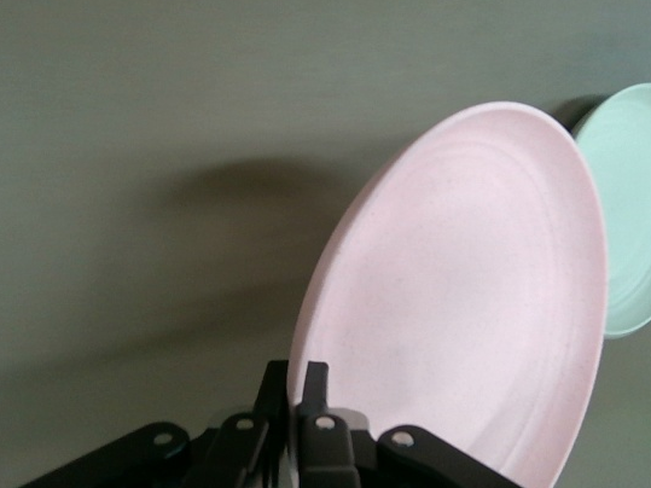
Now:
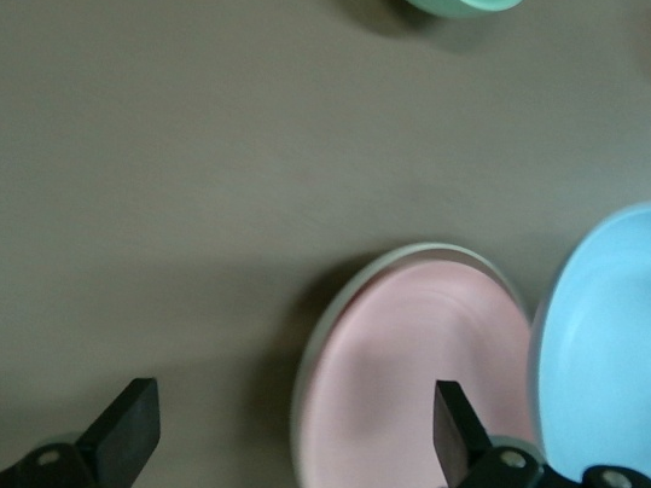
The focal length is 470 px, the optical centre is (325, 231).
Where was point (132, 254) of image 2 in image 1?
[439, 115]
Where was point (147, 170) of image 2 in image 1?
[445, 47]
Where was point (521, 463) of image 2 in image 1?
on the gripper
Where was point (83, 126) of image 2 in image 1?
[405, 13]
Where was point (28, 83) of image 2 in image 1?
out of view
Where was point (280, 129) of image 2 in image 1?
[526, 1]
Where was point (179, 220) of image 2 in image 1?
[465, 86]
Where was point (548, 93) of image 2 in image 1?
out of view
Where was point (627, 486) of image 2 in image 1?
on the gripper
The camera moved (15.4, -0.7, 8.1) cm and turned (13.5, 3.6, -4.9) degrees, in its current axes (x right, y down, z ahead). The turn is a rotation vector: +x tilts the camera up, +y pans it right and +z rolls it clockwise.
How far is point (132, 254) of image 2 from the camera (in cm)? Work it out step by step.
In image 1: (439, 115)
Lens distortion: small
Without the rotation = (439, 115) rotated by (-13.5, -3.6, 4.9) degrees = (410, 237)
Disparity in x = 410 - 132 = 278 px
Pixels from centre = 410 - 325 = 85 px
Depth = (focal length * move right - pixels from centre * move ahead) / disparity = (470 * 15.4 - 85 * 8.1) / 278 = (7238 - 688.5) / 278 = 6549.5 / 278 = 23.6 cm
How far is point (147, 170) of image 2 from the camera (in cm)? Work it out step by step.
In image 1: (445, 47)
Lens distortion: small
Without the rotation = (445, 47) rotated by (-13.5, -3.6, 4.9) degrees = (418, 176)
Disparity in x = 418 - 147 = 271 px
Pixels from centre = 418 - 325 = 93 px
Depth = (focal length * move right - pixels from centre * move ahead) / disparity = (470 * 15.4 - 93 * 8.1) / 271 = (7238 - 753.3) / 271 = 6484.7 / 271 = 23.9 cm
